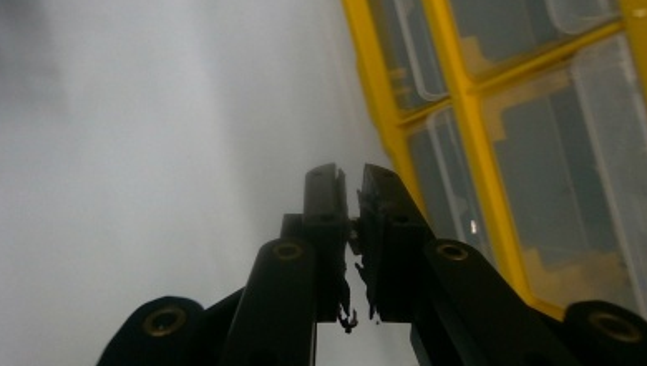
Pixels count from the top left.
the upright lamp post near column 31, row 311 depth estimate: not in the image
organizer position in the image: column 468, row 136
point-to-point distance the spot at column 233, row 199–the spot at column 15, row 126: 7 inches
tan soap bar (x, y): not in view
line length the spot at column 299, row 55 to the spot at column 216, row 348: 11 inches
